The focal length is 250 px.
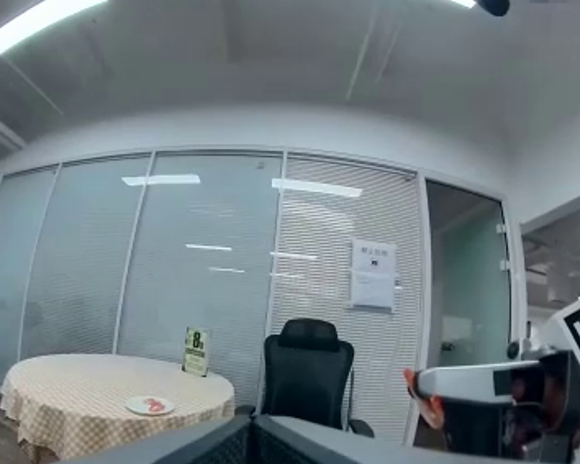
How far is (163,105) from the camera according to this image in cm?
219.1

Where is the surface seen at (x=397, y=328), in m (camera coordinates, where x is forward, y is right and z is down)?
(1.596, 0.766, 0.632)

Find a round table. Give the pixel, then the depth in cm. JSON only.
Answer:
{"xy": [69, 412], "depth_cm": 37.1}

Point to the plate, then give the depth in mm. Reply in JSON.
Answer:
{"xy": [149, 405], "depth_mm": 548}

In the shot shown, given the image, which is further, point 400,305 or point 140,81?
point 140,81

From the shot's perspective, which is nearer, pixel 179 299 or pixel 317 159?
pixel 179 299

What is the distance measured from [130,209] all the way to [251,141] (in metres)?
1.13

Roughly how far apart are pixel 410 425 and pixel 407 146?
2215 millimetres

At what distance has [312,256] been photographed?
173.3 cm

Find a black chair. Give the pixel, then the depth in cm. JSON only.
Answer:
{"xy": [307, 369], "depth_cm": 124.4}

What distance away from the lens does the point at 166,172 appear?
6.306 ft

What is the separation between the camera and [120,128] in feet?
6.81

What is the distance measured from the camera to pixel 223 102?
222.6 cm

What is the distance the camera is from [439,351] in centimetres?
166.2

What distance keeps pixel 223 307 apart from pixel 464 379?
156.1 cm

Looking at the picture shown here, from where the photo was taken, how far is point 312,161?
2.04 m

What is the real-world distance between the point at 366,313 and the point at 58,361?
1841 mm

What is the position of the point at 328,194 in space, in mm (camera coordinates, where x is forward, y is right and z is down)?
(1932, 290, -287)

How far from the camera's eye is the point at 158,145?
6.583ft
